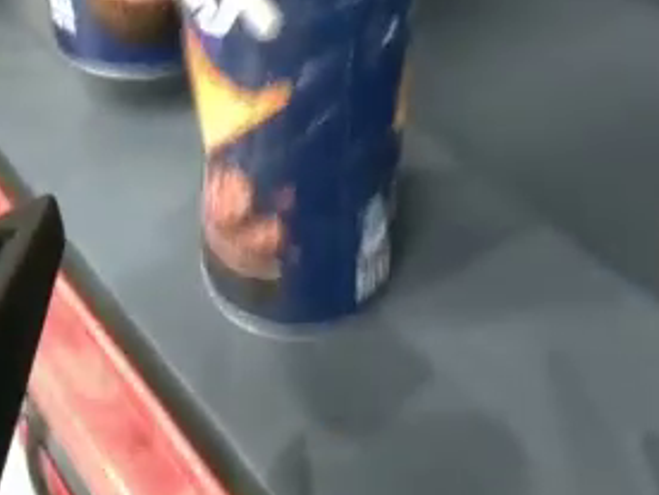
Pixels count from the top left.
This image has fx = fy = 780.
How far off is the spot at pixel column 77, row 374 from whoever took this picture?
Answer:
0.271 metres
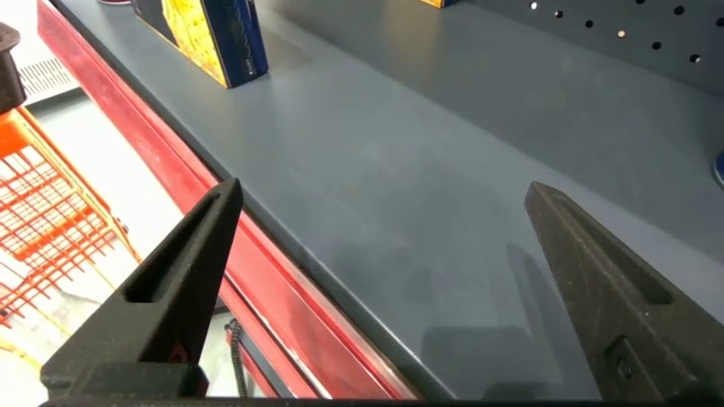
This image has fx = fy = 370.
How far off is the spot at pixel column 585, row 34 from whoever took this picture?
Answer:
0.324 metres
